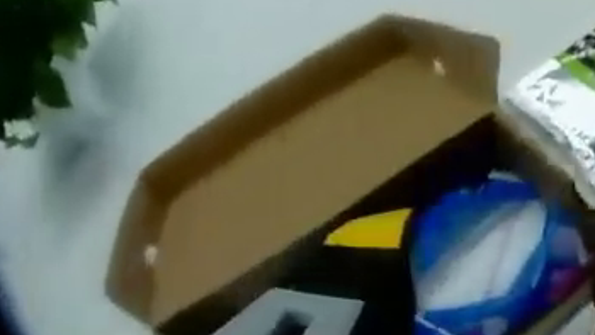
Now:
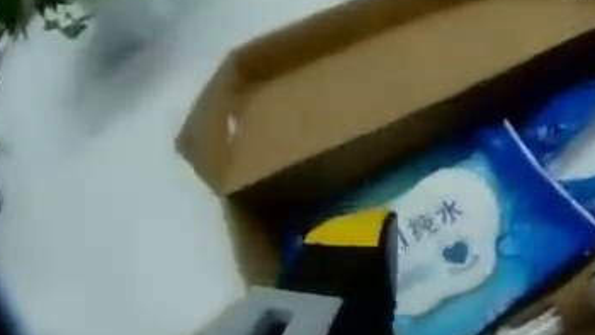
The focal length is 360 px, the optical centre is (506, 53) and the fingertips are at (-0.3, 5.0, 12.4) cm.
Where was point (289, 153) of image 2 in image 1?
[206, 282]
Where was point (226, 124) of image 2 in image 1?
[145, 256]
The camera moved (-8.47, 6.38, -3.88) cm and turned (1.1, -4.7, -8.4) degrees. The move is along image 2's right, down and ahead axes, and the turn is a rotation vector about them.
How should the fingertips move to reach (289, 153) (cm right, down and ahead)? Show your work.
In image 1: (206, 282)
Lens distortion: too large to triangulate
Depth by eye ≈ 16.2 cm
Right of the camera ≈ -11.6 cm
Down from the camera ≈ 5.4 cm
Offset = (right, down, depth) - fingertips = (-11.6, 5.4, 16.2) - (-0.3, 5.0, 12.4) = (-11.3, 0.4, 3.8) cm
If I closed now, would that point be between the fingertips? no
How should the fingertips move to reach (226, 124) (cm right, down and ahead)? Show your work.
In image 1: (145, 256)
Lens distortion: too large to triangulate
Depth by eye ≈ 18.6 cm
Right of the camera ≈ -19.0 cm
Down from the camera ≈ 4.9 cm
Offset = (right, down, depth) - fingertips = (-19.0, 4.9, 18.6) - (-0.3, 5.0, 12.4) = (-18.7, -0.1, 6.2) cm
If I closed now, would that point be between the fingertips? no
